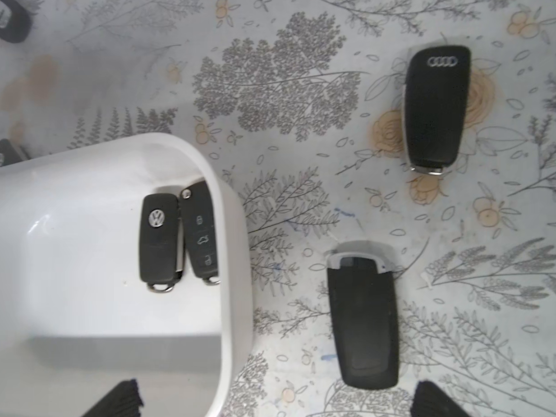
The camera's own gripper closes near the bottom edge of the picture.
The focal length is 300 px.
Prompt: Sideways, where's the plain black key fob compared to the fingertips in m?
Response: Right: 0.051 m.

Prompt: Sideways, where's the Audi key compared to the fingertips in m?
Response: Right: 0.092 m.

Prompt: Would a 0.1 m advance of the TCP along its approach vector fall short of the plain black key fob?
Response: No.

Prompt: Camera frame question: should the TCP go up or down to point at the Audi key?
Response: Up.

Prompt: What is the projected distance from the fingertips to the Audi key along the approach direction in m?
Response: 0.124 m.

